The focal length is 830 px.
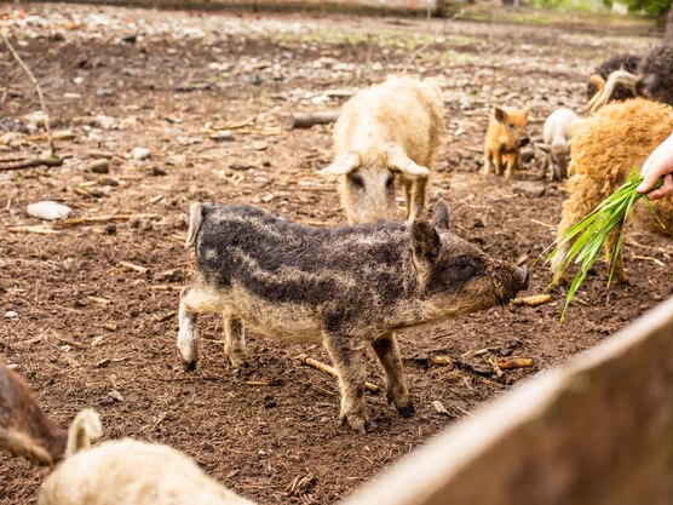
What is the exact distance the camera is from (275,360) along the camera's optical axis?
525cm

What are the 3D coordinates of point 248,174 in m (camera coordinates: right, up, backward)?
(-0.91, 0.80, -8.64)

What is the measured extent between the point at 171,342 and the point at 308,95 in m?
7.34

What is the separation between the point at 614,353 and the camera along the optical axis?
984mm

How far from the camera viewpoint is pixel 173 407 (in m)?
4.56

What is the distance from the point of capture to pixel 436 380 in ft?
16.5

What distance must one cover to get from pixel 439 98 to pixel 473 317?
3.25 metres

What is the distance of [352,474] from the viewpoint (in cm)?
404

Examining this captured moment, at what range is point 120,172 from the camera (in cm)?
850

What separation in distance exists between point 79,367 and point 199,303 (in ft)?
2.71

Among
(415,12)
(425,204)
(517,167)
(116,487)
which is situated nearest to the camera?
(116,487)

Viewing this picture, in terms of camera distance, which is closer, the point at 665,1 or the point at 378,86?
the point at 378,86

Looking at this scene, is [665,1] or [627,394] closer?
[627,394]

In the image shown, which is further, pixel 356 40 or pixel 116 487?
pixel 356 40

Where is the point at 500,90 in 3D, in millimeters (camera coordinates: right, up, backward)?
(2596, 2567, -13148)

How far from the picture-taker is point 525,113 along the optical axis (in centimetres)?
963

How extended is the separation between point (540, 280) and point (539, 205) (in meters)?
1.93

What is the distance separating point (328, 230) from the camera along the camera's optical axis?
4603 mm

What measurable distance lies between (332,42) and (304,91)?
448 centimetres

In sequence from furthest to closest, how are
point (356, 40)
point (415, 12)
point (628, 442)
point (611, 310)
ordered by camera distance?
point (415, 12) → point (356, 40) → point (611, 310) → point (628, 442)

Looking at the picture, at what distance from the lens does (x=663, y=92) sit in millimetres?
9333

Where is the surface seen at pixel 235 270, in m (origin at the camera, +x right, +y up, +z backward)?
(-0.55, -0.10, -4.57)

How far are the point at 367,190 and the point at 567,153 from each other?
3.50m
